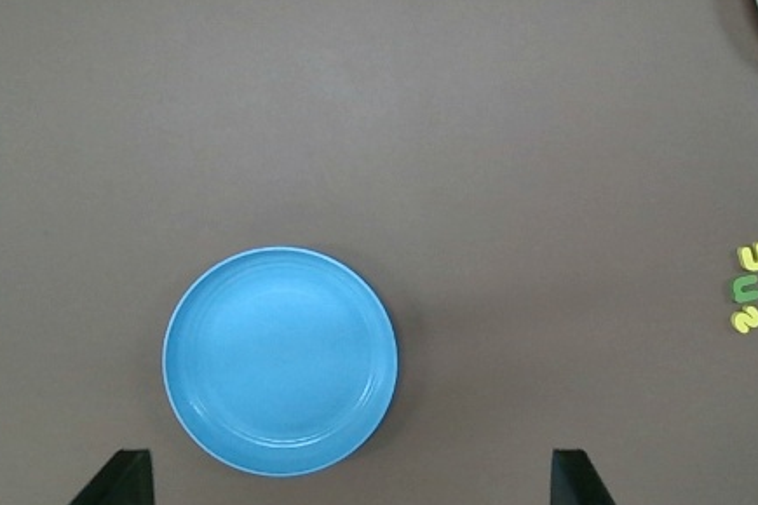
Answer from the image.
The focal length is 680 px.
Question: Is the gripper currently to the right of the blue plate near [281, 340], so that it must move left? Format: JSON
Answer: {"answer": true}

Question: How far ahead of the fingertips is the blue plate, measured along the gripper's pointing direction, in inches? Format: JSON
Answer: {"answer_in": 17}

